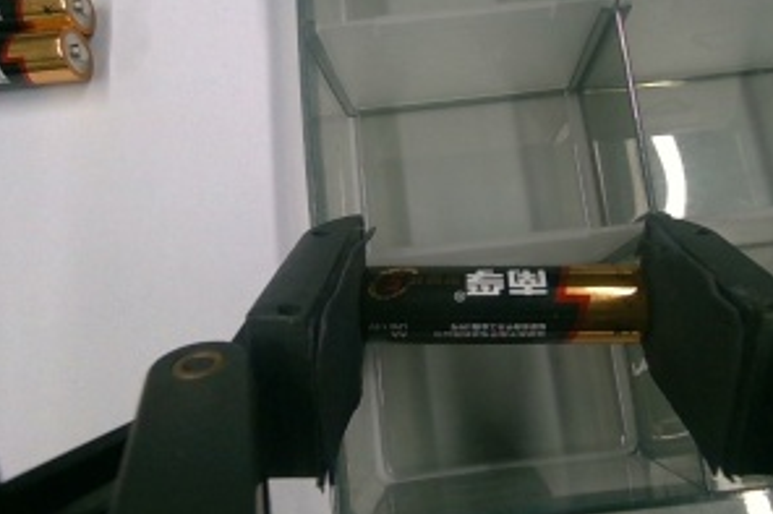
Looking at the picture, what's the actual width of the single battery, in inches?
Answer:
0.4
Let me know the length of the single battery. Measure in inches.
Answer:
1.7
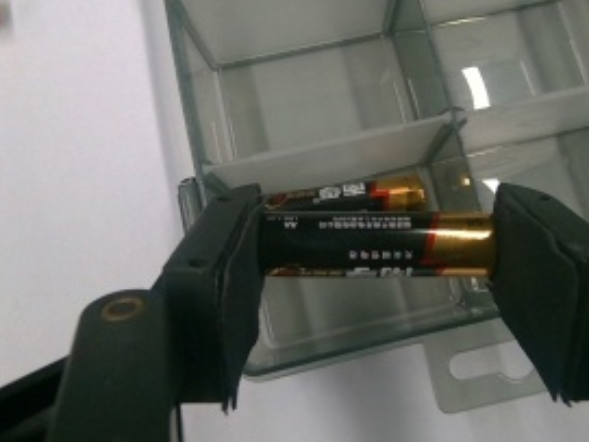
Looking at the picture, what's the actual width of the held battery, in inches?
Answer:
0.4
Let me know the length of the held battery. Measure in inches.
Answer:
1.7
